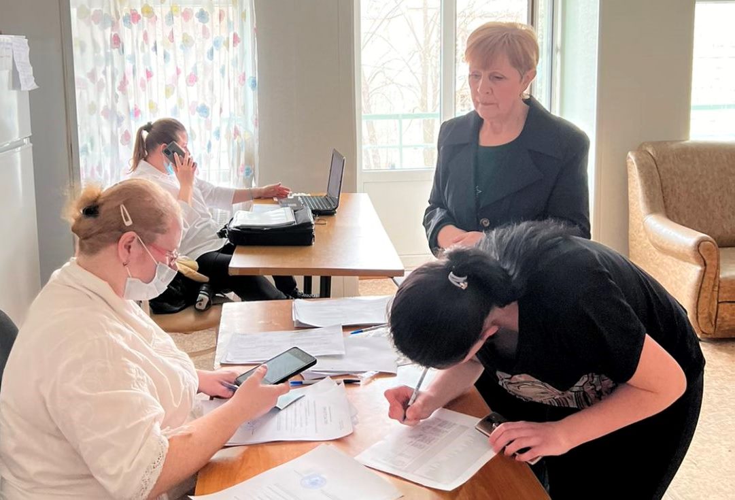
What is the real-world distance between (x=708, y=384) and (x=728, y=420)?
0.34 metres

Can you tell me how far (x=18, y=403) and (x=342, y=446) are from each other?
54cm

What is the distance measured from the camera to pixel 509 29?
2.05 metres

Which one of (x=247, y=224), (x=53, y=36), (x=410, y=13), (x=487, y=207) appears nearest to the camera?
(x=487, y=207)

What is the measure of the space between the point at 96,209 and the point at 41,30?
9.91 feet

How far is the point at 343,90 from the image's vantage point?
4.16m

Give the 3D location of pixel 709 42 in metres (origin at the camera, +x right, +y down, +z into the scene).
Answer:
(2.22, -1.35, 4.84)

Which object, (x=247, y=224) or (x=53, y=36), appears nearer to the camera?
(x=247, y=224)

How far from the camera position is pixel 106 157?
13.3ft

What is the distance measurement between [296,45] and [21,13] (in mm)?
1423

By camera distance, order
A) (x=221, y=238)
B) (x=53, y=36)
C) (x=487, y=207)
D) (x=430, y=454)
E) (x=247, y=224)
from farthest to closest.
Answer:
1. (x=53, y=36)
2. (x=221, y=238)
3. (x=247, y=224)
4. (x=487, y=207)
5. (x=430, y=454)

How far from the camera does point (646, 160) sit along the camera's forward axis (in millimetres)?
4230

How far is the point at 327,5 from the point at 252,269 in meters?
2.23

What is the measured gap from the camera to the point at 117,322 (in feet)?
4.25

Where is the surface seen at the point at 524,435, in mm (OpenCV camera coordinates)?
(262, 310, 1242)

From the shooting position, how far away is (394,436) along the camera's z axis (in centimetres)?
135

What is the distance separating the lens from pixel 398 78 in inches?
198

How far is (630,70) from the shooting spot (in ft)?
14.2

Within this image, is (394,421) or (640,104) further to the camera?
(640,104)

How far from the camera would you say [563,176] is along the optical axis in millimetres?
2076

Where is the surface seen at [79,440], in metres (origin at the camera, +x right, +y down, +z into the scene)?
(-0.44, 0.29, 1.14)

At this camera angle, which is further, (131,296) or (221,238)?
(221,238)

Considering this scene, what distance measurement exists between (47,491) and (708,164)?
399 cm
